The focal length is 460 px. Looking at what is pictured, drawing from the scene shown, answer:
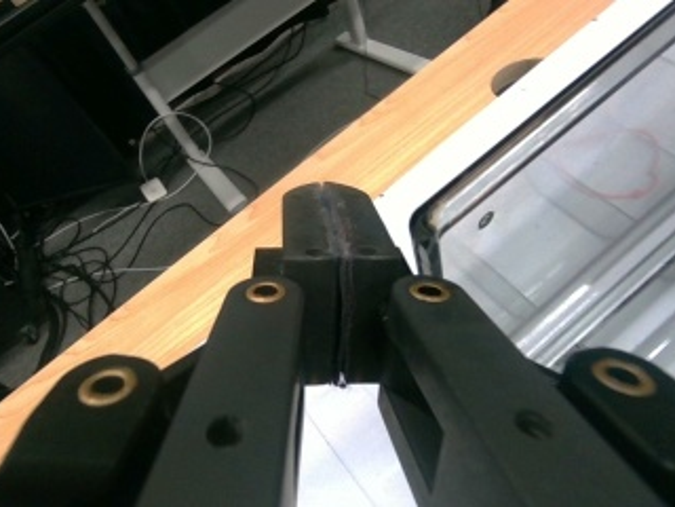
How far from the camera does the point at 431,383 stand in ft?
0.22

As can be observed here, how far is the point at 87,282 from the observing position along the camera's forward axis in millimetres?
1405

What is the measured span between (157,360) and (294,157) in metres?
1.22

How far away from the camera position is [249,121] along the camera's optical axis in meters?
1.66

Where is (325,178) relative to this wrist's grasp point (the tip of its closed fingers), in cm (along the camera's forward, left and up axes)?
(24.6, 0.5, 5.3)

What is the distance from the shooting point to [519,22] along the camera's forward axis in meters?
0.39

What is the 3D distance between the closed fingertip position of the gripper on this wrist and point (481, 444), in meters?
0.06

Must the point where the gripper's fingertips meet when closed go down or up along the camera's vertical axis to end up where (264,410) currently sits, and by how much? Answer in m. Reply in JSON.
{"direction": "down", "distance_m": 0.023}

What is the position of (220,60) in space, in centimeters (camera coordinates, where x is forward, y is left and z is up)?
(148.9, 39.0, 64.1)

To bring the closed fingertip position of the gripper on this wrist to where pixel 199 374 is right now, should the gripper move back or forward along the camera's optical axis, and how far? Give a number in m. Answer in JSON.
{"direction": "back", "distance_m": 0.049}

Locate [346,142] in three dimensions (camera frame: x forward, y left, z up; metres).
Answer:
(0.370, -0.007, 0.089)

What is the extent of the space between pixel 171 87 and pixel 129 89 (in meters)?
0.13

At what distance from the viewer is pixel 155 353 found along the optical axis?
0.992 feet

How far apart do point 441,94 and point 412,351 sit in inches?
13.22

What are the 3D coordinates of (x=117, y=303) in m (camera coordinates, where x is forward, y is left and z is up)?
(1.312, 0.658, -0.148)

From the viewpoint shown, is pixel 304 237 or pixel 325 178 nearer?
pixel 304 237

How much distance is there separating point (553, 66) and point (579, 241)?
0.15 m

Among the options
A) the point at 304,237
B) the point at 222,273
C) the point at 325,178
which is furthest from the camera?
the point at 325,178

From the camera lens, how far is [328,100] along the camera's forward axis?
1.59 meters

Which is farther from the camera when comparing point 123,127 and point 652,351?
point 123,127

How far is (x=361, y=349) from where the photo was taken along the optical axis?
0.313 ft

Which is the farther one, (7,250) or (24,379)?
(7,250)

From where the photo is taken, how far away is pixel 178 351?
0.978 feet

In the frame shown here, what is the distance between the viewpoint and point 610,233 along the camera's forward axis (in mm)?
236

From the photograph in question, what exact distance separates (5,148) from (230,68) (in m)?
0.94

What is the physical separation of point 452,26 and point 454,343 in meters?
1.79

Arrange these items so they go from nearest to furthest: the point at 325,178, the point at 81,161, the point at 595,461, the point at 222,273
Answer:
the point at 595,461 < the point at 222,273 < the point at 325,178 < the point at 81,161
